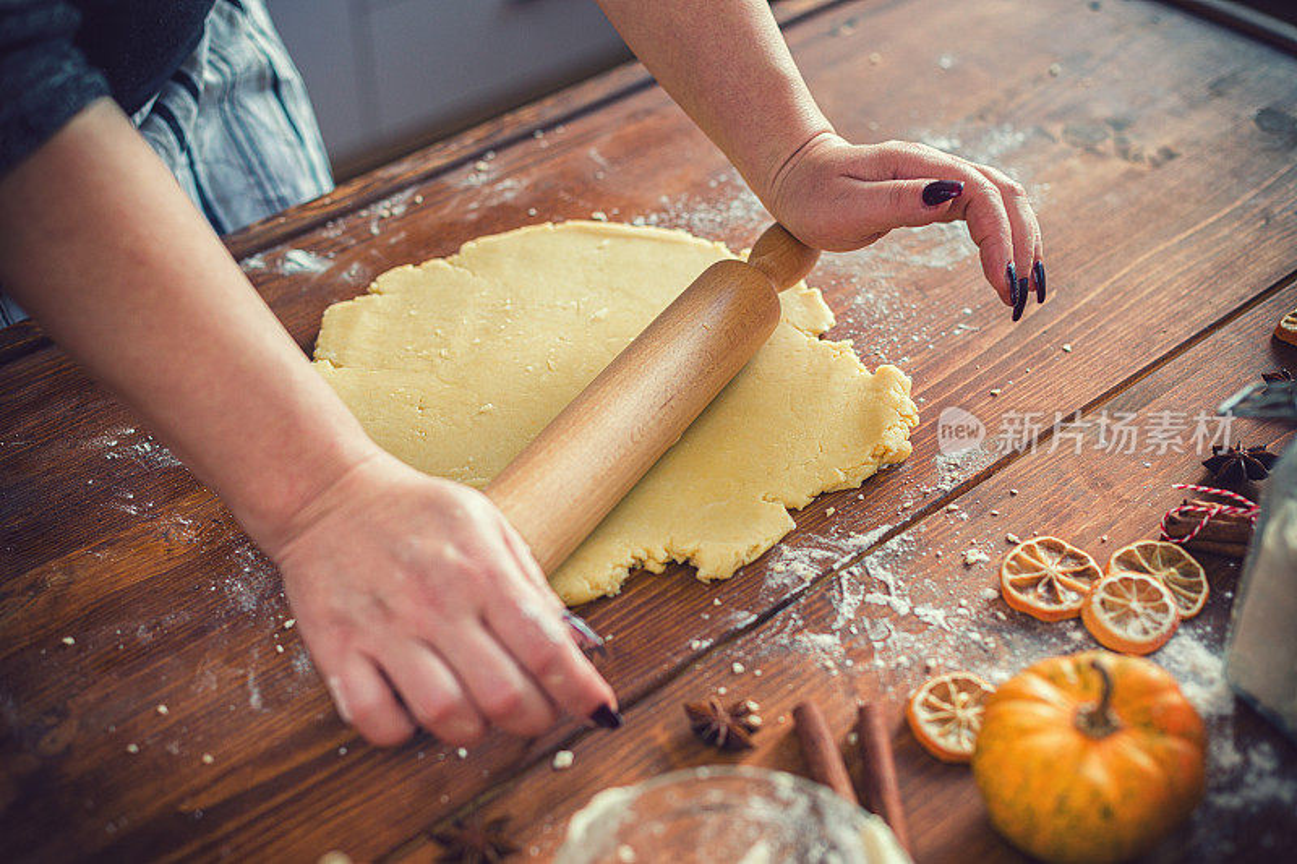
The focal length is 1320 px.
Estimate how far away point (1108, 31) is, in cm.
102.1
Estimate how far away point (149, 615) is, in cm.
65.9
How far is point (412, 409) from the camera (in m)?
0.755
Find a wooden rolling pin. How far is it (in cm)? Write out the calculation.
Position in the image: (646, 397)
Edge pixels: (519, 530), (795, 239)
Size in pixels = √((795 - 519)² + (530 - 239)²) = 401 px
Real size ≈ 20.9 cm
Depth = focal length × real size / size in pixels = 1320 × 20.9 / 401 = 68.8 cm
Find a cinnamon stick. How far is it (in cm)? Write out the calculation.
Position in the image: (881, 770)
Edge pixels: (866, 702), (907, 853)
Size in pixels = √((907 - 866)² + (853 - 702)²) = 156 px
Real size ≈ 6.8 cm
Depth = focal length × real size / size in pixels = 1320 × 6.8 / 156 = 57.5 cm
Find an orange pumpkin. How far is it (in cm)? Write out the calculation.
Position in the image: (1090, 757)
Edge pixels: (976, 777), (1205, 736)
Size in pixels = √((1205 - 976)² + (777 - 736)²) = 233 px
Real size ≈ 9.2 cm
Depth = focal length × real size / size in pixels = 1320 × 9.2 / 233 = 52.1 cm
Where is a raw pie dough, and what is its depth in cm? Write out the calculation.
Position in the image: (558, 334)
Edge pixels: (325, 315), (898, 461)
Size in pixels = √((898 - 325)² + (461 - 315)²) = 591 px
Real size ≈ 34.1 cm
Depth = focal length × real size / size in pixels = 1320 × 34.1 / 591 = 76.2 cm
